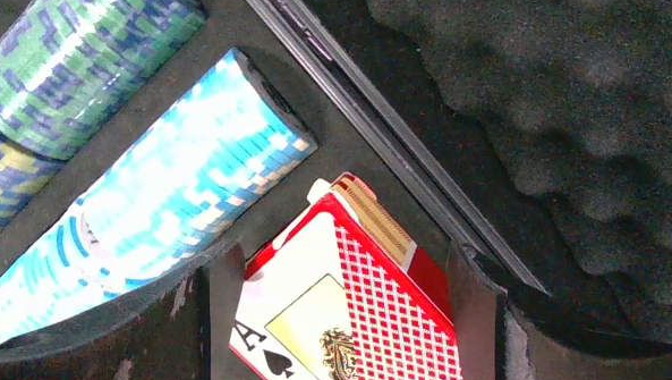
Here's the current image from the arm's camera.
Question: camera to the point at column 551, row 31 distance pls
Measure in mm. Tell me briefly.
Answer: Roughly 116 millimetres.

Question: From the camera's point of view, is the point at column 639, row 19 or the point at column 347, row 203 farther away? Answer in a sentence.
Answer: That would be the point at column 347, row 203.

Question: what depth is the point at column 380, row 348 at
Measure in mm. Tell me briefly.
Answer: 149 millimetres or so.

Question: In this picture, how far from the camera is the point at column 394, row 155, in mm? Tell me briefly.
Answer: Roughly 148 millimetres.

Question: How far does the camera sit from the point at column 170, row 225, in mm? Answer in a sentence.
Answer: The depth is 151 millimetres.

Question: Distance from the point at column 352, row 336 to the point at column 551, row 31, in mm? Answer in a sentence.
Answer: That's roughly 101 millimetres.

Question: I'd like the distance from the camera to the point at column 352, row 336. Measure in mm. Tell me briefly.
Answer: 149 millimetres.

